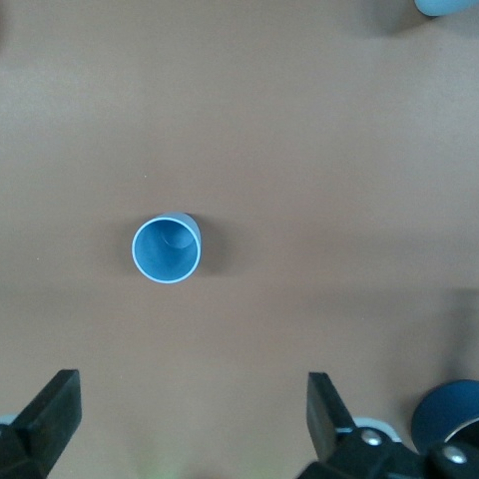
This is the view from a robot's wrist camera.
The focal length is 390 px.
> The cup @ (166,244): still ahead of the fingertips after they advance 200 mm in the direction they face? (Y/N)
Y
> From the jaws, how far left or right is the cup @ (166,244), in mm?
Left: 64 mm
